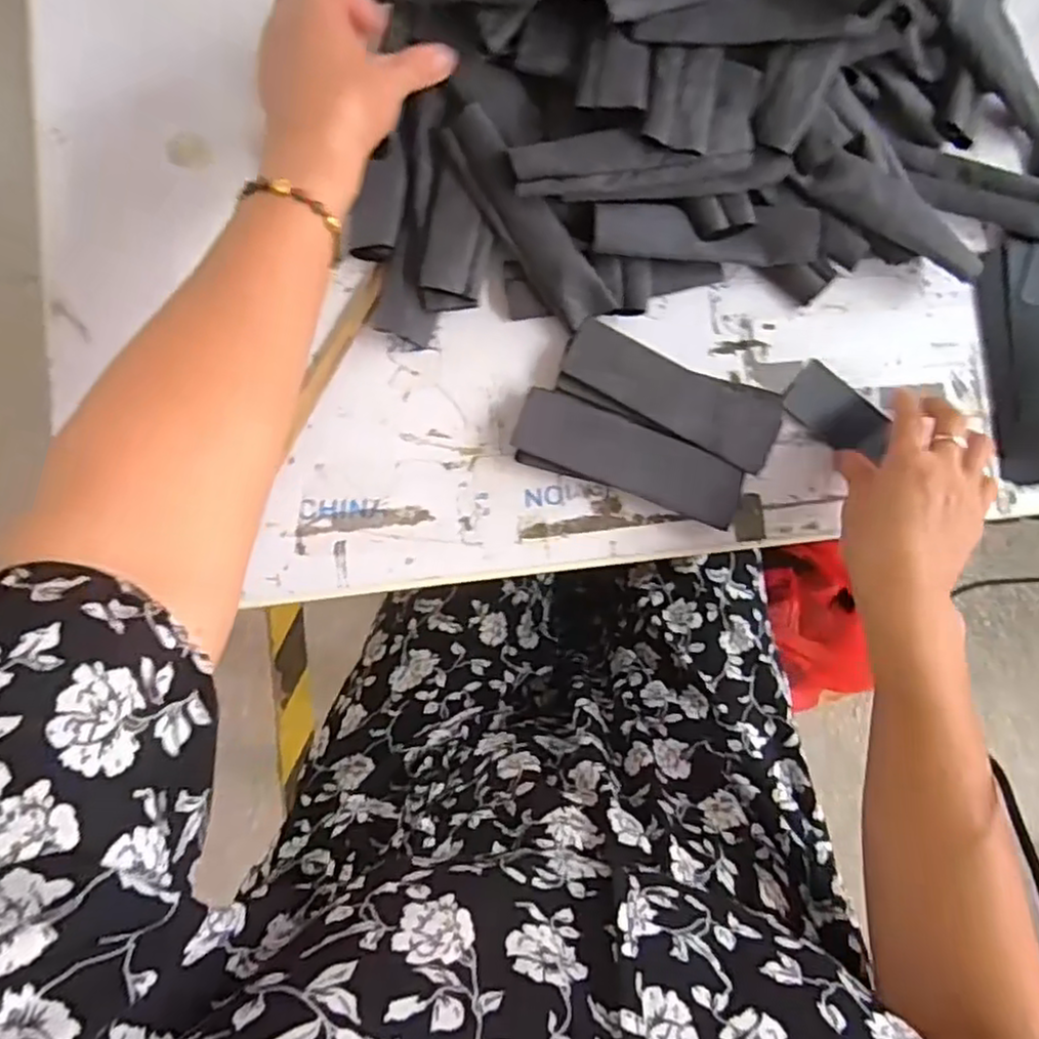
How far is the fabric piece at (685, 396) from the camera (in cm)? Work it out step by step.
Edge pixels: (571, 338), (776, 441)
Actual span ≈ 15.5 cm
Span in pixels = √((776 - 571)² + (441 - 338)²) = 229 px
Focal length ≈ 710 px
Distance = focal length × actual span / span in pixels = 710 × 15.5 / 229 = 48.1 cm
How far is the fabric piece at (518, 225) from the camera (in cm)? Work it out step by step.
Edge pixels: (443, 92), (598, 316)
Actual span ≈ 17.4 cm
Span in pixels = √((598 - 443)² + (316 - 92)²) = 272 px
Distance = focal length × actual span / span in pixels = 710 × 17.4 / 272 = 45.4 cm
